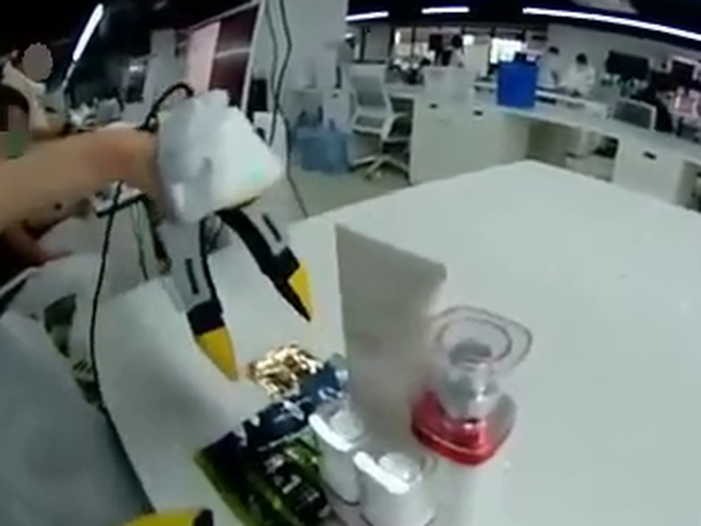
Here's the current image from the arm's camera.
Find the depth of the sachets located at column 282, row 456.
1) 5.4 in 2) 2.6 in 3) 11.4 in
3
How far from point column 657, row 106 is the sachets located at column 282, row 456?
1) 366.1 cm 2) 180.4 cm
1
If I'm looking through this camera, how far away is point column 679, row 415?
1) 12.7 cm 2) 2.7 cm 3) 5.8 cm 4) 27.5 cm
4
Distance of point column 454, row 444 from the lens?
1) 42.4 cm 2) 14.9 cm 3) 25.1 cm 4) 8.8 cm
2
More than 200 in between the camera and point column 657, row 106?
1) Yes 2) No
2
